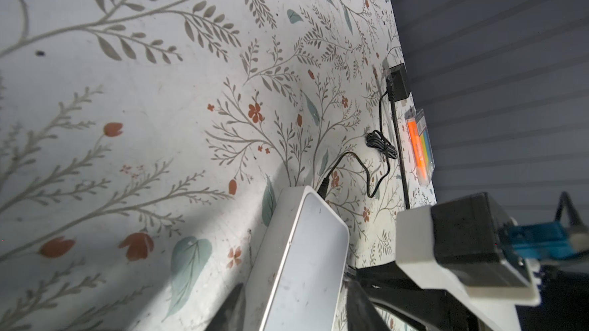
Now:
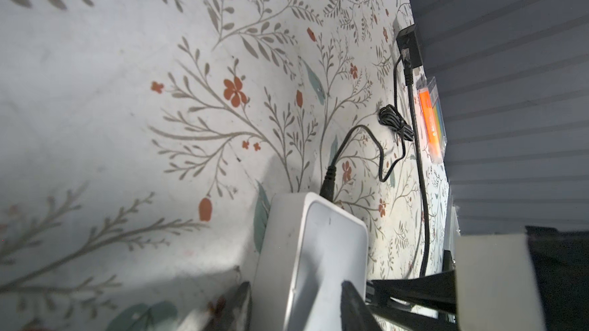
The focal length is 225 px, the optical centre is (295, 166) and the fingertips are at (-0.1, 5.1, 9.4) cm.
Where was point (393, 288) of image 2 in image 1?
[370, 273]
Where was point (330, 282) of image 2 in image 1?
[315, 253]
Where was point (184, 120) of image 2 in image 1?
[224, 128]
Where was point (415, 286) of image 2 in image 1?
[383, 270]
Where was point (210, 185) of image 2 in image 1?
[236, 172]
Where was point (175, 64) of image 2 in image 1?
[221, 94]
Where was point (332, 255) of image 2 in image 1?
[318, 236]
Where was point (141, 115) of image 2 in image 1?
[201, 123]
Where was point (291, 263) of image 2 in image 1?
[290, 226]
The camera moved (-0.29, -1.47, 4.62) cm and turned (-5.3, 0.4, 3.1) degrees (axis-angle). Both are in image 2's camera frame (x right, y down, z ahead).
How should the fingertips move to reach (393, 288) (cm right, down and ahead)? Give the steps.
Same point in image 1: (370, 273)
Lens distortion: small
Corrected for the turn = (370, 273) rotated by (5.3, -0.4, -3.1) degrees = (370, 244)
Shift in y = 244 - 288 = -44 px
Pixels from centre = 244 - 166 = 78 px
Depth = (focal length * move down - pixels from centre * move ahead) / shift = (225 * (-1.47) - 78 * 4.62) / (-44) = (-330.75 - 360.36) / (-44) = -691.11 / (-44) = 15.7 cm
Right of the camera: about 6.9 cm
Down from the camera: about 8.0 cm
From the fingertips = (right, down, depth) - fingertips = (6.9, 8.0, 15.7) - (-0.1, 5.1, 9.4) = (7.0, 2.9, 6.3) cm
If I closed now, would that point be between the fingertips? no
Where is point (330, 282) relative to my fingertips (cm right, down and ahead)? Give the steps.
Same point in image 1: (315, 253)
Lens distortion: small
Corrected for the turn = (315, 253) rotated by (5.3, -0.4, -3.1) degrees = (317, 229)
Shift in y = 229 - 282 = -53 px
Pixels from centre = 229 - 166 = 63 px
Depth = (focal length * move down - pixels from centre * move ahead) / shift = (225 * (-1.47) - 63 * 4.62) / (-53) = (-330.75 - 291.06) / (-53) = -621.81 / (-53) = 11.7 cm
Right of the camera: about 1.8 cm
Down from the camera: about 5.6 cm
From the fingertips = (right, down, depth) - fingertips = (1.8, 5.6, 11.7) - (-0.1, 5.1, 9.4) = (1.9, 0.5, 2.3) cm
If I closed now, would that point be between the fingertips? no
